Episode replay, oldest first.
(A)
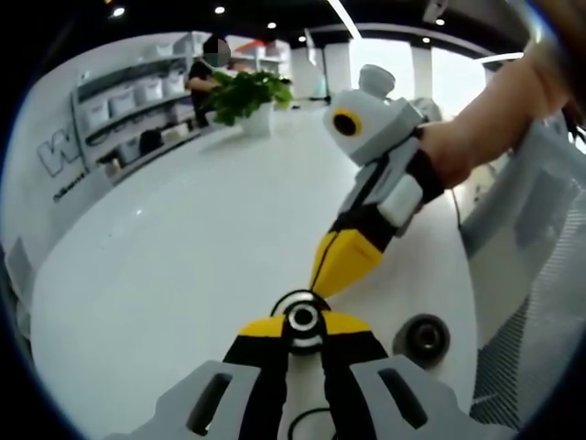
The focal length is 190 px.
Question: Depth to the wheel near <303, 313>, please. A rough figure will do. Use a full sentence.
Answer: From the viewpoint of this photo, the wheel near <303, 313> is 5 inches away.

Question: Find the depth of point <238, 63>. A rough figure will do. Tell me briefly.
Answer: The depth of point <238, 63> is 90 inches.

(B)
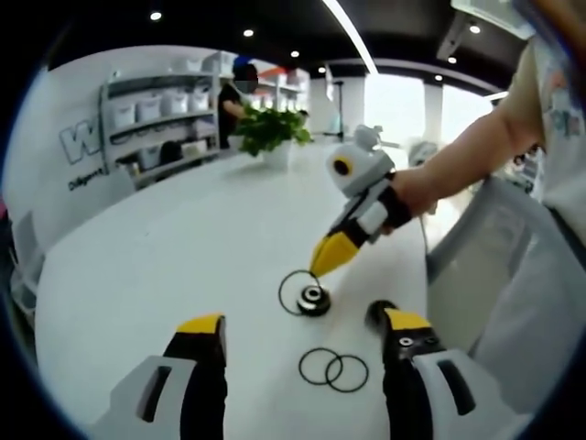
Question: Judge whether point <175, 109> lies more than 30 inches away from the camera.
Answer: yes

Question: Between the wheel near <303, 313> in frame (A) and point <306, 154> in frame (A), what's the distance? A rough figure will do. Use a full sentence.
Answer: The distance separating the wheel near <303, 313> in frame (A) and point <306, 154> in frame (A) is roughly 15 inches.

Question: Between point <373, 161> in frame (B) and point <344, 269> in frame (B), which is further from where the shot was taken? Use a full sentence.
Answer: Of point <344, 269> in frame (B) and point <373, 161> in frame (B), the one farther from the camera is point <344, 269> in frame (B).

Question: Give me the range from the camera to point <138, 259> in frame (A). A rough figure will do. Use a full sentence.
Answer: As far as I can tell, point <138, 259> in frame (A) is 8 inches from the camera.

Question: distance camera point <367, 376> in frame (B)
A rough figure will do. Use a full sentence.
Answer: The picture puts point <367, 376> in frame (B) at a depth of 6 inches.

